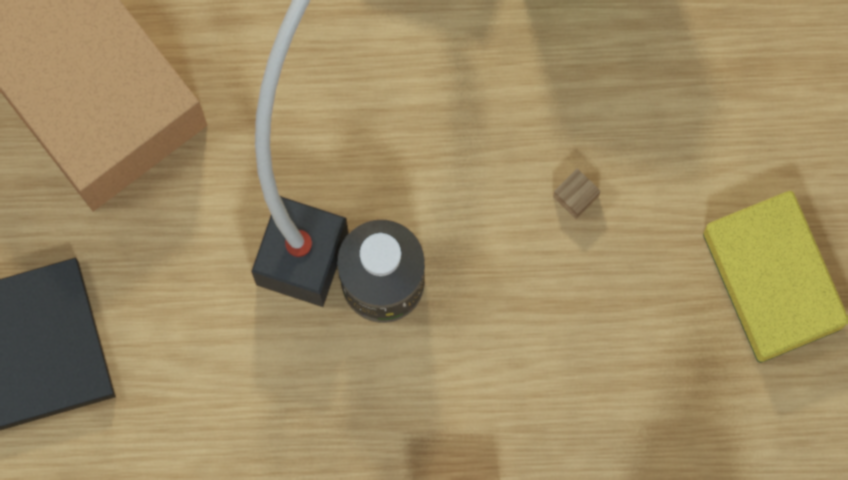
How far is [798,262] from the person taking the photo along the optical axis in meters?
2.395

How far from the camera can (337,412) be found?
241.5cm

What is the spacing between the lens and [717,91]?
245.8cm

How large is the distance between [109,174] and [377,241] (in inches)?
8.89

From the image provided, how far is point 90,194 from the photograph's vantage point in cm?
238.4

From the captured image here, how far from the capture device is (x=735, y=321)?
242.7 cm

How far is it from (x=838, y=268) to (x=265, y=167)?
0.478m

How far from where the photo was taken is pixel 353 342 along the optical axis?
7.954 feet

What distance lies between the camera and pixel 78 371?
7.872 feet

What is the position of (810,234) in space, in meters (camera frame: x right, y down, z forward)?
(0.302, -0.004, 2.399)

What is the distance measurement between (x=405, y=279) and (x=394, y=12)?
0.846 ft

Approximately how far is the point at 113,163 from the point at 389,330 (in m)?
0.258

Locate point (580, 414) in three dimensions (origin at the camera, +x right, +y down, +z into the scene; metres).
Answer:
(0.123, 0.137, 2.414)

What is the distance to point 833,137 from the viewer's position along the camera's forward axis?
245.1cm
